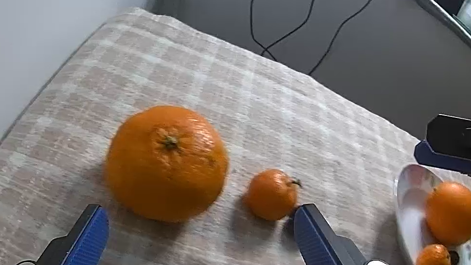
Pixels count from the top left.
The brownish-orange fruit near (168, 161) measures 68 millimeters across.
The brownish-orange fruit near (168, 161) has a depth from the camera of 153 millimeters.
